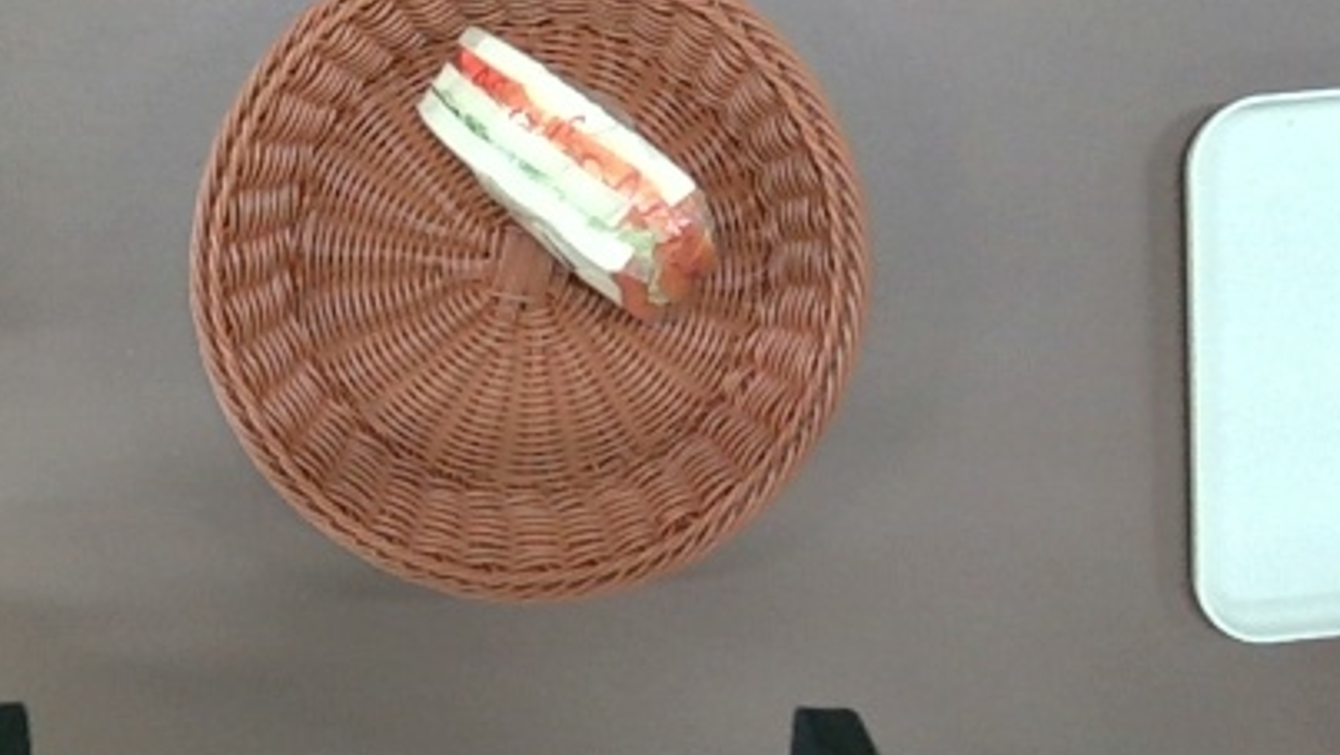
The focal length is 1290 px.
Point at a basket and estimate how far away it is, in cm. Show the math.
Location: (347, 400)
Endpoints: (191, 262), (866, 262)
Size in pixels = 866 − 191 = 675 px
Actual size ≈ 29.1 cm
Depth = focal length × actual size / size in pixels = 1290 × 29.1 / 675 = 55.6 cm
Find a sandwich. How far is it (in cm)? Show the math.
Location: (570, 171)
Endpoints: (526, 225), (615, 118)
Size in pixels = √((615 − 526)² + (225 − 118)²) = 139 px
Actual size ≈ 5.4 cm
Depth = focal length × actual size / size in pixels = 1290 × 5.4 / 139 = 50.1 cm
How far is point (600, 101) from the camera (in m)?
0.585
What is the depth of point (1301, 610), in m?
0.630
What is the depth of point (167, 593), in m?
0.634
